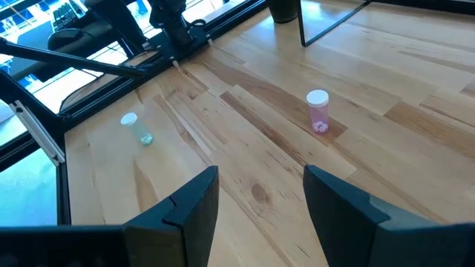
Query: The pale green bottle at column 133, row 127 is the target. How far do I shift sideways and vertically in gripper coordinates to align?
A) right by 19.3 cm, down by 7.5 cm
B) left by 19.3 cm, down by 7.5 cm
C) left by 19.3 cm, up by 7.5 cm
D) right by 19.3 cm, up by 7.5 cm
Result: B) left by 19.3 cm, down by 7.5 cm
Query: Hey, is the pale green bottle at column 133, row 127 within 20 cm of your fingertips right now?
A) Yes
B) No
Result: B) No
